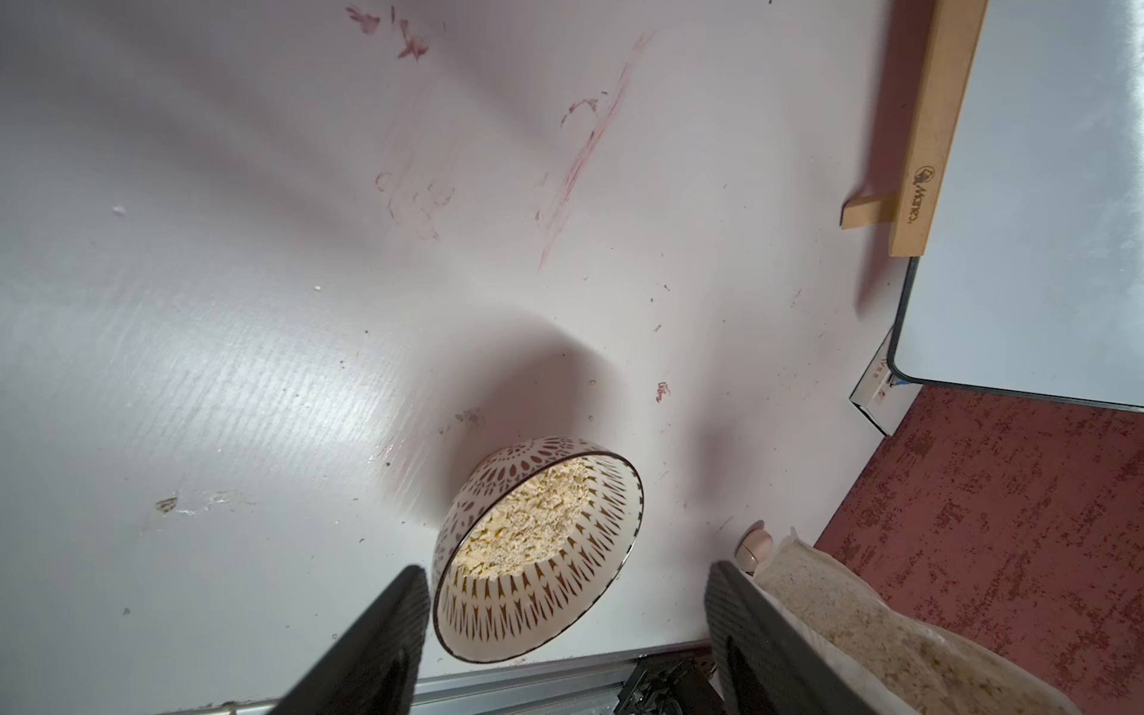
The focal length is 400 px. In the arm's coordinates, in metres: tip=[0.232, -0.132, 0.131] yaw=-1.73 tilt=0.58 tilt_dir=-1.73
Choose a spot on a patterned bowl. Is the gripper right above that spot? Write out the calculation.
Patterned bowl: at (494, 616)
Spot straight below the gripper: (425, 366)
Offset right in the picture ≈ 0.005 m
Offset up in the picture ≈ -0.123 m
Picture right, in the arm's axes = (cos(yaw), sin(yaw)) = (cos(-1.73), sin(-1.73)) = (-0.159, -0.987)
Picture up, in the arm's axes = (-sin(yaw), cos(yaw)) = (0.987, -0.159)
Move = offset right · picture right + offset up · picture up = 0.005 · (-0.159, -0.987) + (-0.123) · (0.987, -0.159) = (-0.122, 0.015) m
Target = tip + move = (0.232, -0.132) + (-0.122, 0.015) = (0.110, -0.117) m
Distance to move = √((-0.122)² + 0.015²) = 0.123 m
Lined up (within 0.02 m)? 0.123 ≥ 0.02, so no
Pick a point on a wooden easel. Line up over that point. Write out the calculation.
Wooden easel: at (907, 207)
Spot straight below the gripper: (425, 366)
Offset right in the picture ≈ 0.327 m
Offset up in the picture ≈ 0.046 m
Picture right, in the arm's axes = (cos(yaw), sin(yaw)) = (cos(-1.73), sin(-1.73)) = (-0.159, -0.987)
Picture up, in the arm's axes = (-sin(yaw), cos(yaw)) = (0.987, -0.159)
Move = offset right · picture right + offset up · picture up = 0.327 · (-0.159, -0.987) + 0.046 · (0.987, -0.159) = (-0.007, -0.330) m
Target = tip + move = (0.232, -0.132) + (-0.007, -0.330) = (0.225, -0.462) m
Distance to move = √((-0.007)² + (-0.330)²) = 0.330 m
Lined up already (within 0.02 m)? 0.330 ≥ 0.02, so no
